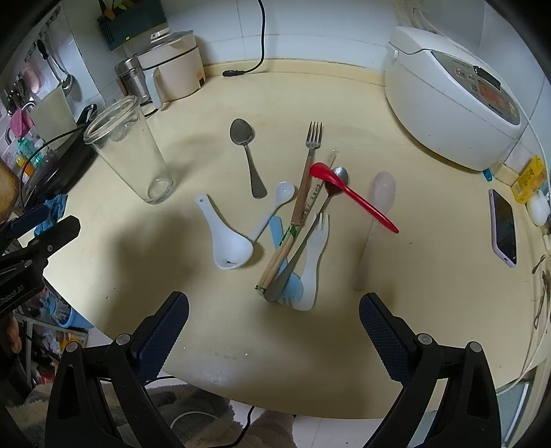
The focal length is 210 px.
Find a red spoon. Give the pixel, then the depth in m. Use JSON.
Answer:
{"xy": [351, 194], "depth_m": 0.255}

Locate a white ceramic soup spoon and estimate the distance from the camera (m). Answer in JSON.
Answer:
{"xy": [226, 237], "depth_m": 0.241}

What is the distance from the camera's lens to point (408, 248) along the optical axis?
22.1 centimetres

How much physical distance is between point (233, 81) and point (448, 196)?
0.58 m

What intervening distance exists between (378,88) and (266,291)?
1.898ft

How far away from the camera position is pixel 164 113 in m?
0.44

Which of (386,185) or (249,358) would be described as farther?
(386,185)

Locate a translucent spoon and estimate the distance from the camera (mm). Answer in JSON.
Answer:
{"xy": [375, 220], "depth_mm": 240}

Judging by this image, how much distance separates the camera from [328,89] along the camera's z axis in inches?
16.18

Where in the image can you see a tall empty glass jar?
[129, 151]

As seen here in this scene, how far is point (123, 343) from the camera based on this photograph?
0.06m

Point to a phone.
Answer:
(503, 227)

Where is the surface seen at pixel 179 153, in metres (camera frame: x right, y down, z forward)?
(-0.168, -0.149, 0.340)

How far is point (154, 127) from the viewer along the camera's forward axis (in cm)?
40.8

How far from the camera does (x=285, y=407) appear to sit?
0.520 feet

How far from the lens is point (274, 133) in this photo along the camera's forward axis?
13.19 inches

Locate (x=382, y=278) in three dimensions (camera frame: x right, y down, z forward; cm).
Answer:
(12.1, 4.8, 20.9)

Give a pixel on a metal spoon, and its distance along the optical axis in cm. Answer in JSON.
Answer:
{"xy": [247, 151], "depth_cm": 31.7}

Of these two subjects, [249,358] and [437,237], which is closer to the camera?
[249,358]

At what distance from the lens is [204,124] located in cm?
37.7

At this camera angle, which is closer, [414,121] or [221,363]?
[221,363]

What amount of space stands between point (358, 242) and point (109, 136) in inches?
12.09

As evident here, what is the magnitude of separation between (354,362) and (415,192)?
243mm
